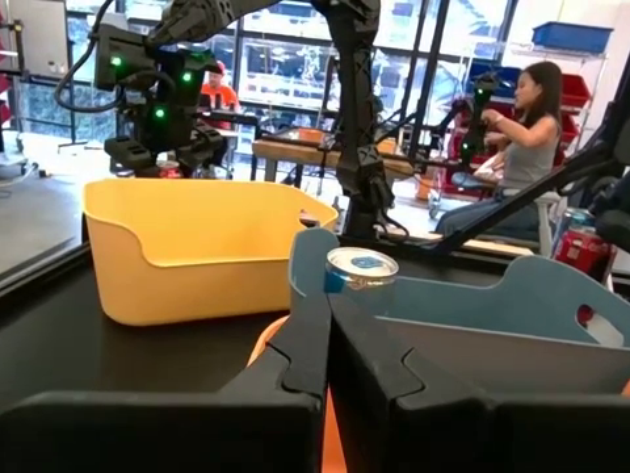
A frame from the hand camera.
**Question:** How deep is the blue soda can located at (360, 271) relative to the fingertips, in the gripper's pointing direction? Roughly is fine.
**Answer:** 18 centimeters

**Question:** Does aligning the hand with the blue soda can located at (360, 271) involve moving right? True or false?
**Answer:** true

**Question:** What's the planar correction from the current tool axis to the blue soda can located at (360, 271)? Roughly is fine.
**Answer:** right: 4 centimeters / down: 7 centimeters

